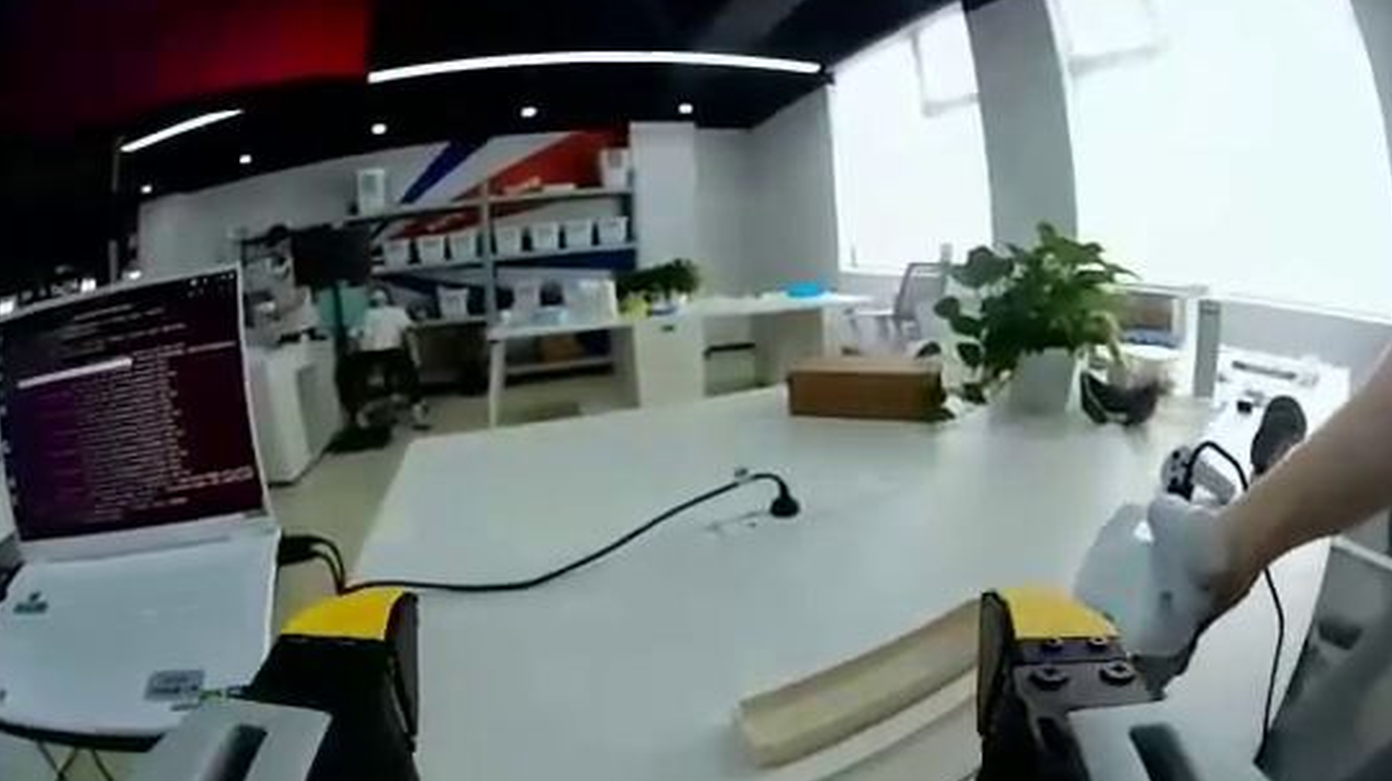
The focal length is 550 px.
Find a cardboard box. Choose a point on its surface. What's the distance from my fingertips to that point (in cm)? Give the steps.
Where the fingertips would meet: at (717, 562), depth ≈ 12.4 cm
Cardboard box: at (880, 390), depth ≈ 94.9 cm
Ahead = object depth - fingertip depth = 94.9 - 12.4 = 82.5 cm
Right of the fingertips ≈ 27.4 cm
Down from the fingertips ≈ 1.9 cm
Total distance = √(ahead² + right² + down²) = √(82.5² + 27.4² + 1.9²) = 87.0 cm
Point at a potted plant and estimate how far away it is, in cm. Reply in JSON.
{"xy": [1040, 302], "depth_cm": 87.5}
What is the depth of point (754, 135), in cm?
598.2
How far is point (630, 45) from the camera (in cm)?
398.8
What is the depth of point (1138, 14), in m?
1.79
